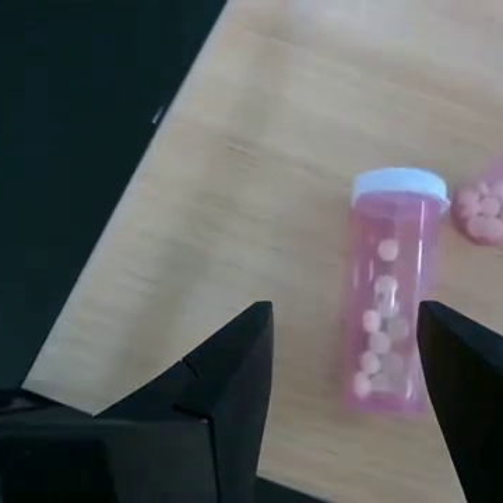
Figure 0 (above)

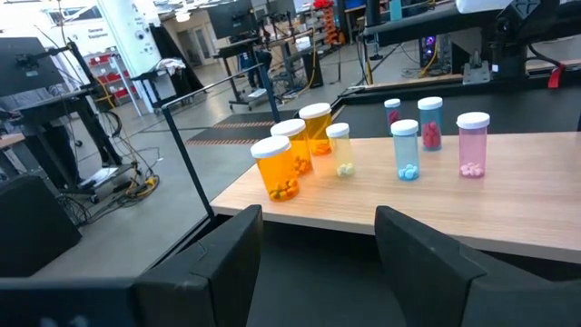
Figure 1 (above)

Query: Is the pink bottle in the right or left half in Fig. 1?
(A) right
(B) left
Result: A
